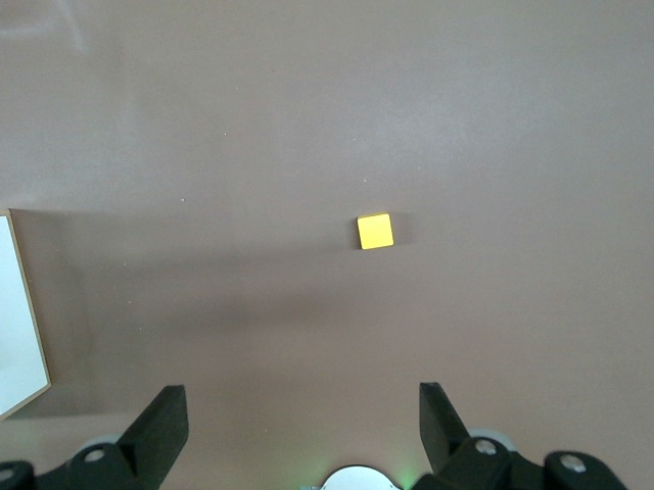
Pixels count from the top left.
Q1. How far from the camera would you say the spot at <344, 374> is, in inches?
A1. 28.0 in.

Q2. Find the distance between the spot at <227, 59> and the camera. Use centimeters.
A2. 63.8 cm.

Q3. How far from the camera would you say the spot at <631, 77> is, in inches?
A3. 23.3 in.

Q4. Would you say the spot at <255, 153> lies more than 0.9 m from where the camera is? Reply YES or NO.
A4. NO.

